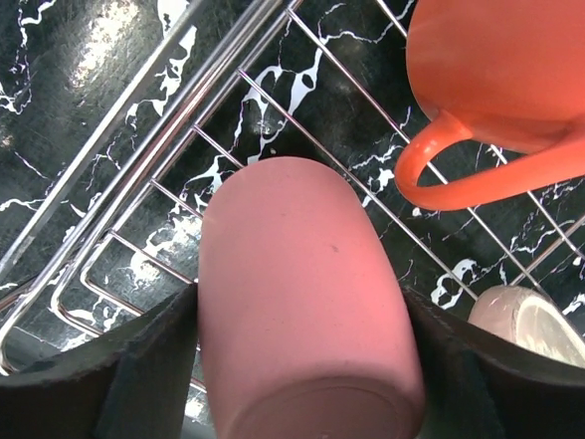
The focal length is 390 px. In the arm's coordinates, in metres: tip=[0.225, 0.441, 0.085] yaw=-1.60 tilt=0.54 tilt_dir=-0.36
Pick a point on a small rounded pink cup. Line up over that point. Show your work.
Small rounded pink cup: pixel (311, 367)
Going straight down, the gripper lands at: (298, 293)
Error right in the picture ≈ -0.007 m (measured in the arm's xy plane; from this camera angle, the point appears right of the landing spot)
Error up in the picture ≈ 0.013 m (measured in the arm's xy plane; from this camera angle, the point appears below the landing spot)
Picture right, in the arm's axes = (cos(yaw), sin(yaw)) = (cos(-1.60), sin(-1.60)) = (-0.029, -1.000)
Picture up, in the arm's axes = (-sin(yaw), cos(yaw)) = (1.000, -0.029)
Move = error right × picture right + error up × picture up = -0.007 × (-0.029, -1.000) + 0.013 × (1.000, -0.029) = (0.013, 0.007) m
New position = tip + move = (0.225, 0.441) + (0.013, 0.007) = (0.238, 0.448) m
Length of the move = √(0.013² + 0.007²) = 0.015 m
Lined up to begin with (within 0.02 m)? 0.015 < 0.02, so yes
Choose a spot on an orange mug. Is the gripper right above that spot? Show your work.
Orange mug: pixel (516, 75)
Going straight down, the gripper lands at: (298, 293)
Error right in the picture ≈ 0.063 m
Error up in the picture ≈ 0.076 m
Picture right, in the arm's axes = (cos(yaw), sin(yaw)) = (cos(-1.60), sin(-1.60)) = (-0.029, -1.000)
Picture up, in the arm's axes = (-sin(yaw), cos(yaw)) = (1.000, -0.029)
Move = error right × picture right + error up × picture up = 0.063 × (-0.029, -1.000) + 0.076 × (1.000, -0.029) = (0.074, -0.065) m
New position = tip + move = (0.225, 0.441) + (0.074, -0.065) = (0.299, 0.376) m
Length of the move = √(0.074² + (-0.065)²) = 0.098 m
Lined up (within 0.02 m)? 0.098 ≥ 0.02, so no
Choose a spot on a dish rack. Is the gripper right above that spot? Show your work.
Dish rack: pixel (267, 20)
Going straight down, the gripper lands at: (298, 293)
Error right in the picture ≈ -0.001 m
Error up in the picture ≈ 0.103 m
Picture right, in the arm's axes = (cos(yaw), sin(yaw)) = (cos(-1.60), sin(-1.60)) = (-0.029, -1.000)
Picture up, in the arm's axes = (-sin(yaw), cos(yaw)) = (1.000, -0.029)
Move = error right × picture right + error up × picture up = -0.001 × (-0.029, -1.000) + 0.103 × (1.000, -0.029) = (0.103, -0.002) m
New position = tip + move = (0.225, 0.441) + (0.103, -0.002) = (0.328, 0.439) m
Length of the move = √(0.103² + (-0.002)²) = 0.103 m
Lined up (within 0.02 m)? 0.103 ≥ 0.02, so no
